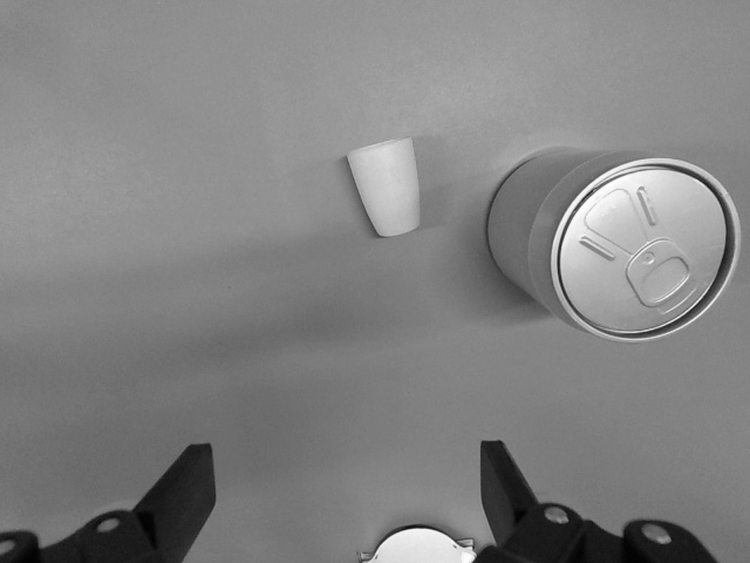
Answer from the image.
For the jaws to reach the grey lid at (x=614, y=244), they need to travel 21.9 cm to the right, 6.6 cm up and 23.6 cm forward.
